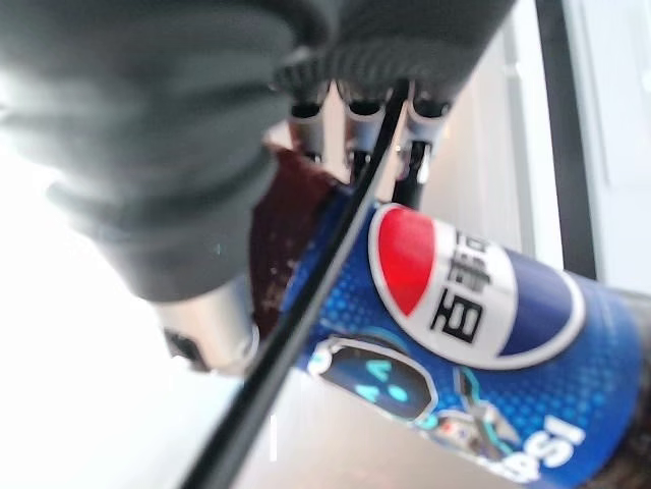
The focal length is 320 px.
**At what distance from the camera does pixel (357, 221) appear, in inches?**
Estimated at 3 in.

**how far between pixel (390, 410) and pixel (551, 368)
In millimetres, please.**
40 mm or so.

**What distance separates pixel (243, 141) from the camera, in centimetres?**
About 5 cm from the camera.

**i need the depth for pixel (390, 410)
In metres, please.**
About 0.09 m.

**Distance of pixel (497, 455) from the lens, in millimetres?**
Somewhere near 78 mm.

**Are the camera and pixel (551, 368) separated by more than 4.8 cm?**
yes

